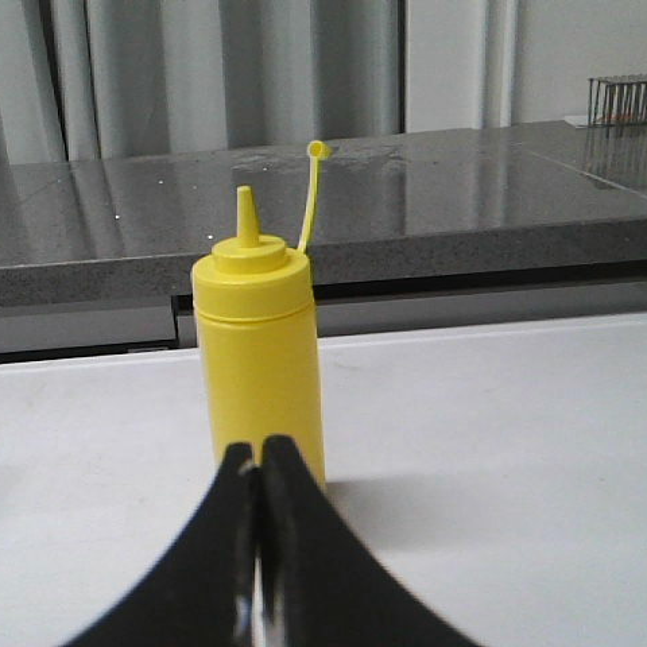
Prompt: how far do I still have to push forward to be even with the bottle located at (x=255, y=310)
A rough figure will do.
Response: around 20 cm

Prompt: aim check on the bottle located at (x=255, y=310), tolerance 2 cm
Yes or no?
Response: no

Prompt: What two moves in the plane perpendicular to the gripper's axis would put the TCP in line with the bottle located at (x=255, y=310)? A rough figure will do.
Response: 1 cm to the left, 4 cm down

